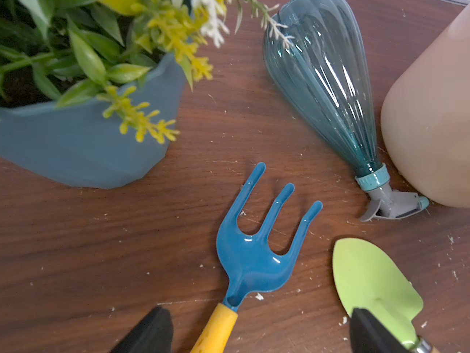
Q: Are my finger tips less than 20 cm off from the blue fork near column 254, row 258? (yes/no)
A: yes
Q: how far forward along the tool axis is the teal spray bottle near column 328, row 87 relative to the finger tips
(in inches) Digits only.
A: 6.9
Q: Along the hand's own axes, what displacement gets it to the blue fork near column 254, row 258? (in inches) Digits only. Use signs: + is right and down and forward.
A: -0.1, 2.5, 3.5
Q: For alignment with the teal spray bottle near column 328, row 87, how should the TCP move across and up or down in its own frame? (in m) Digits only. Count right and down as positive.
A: 0.066, -0.050
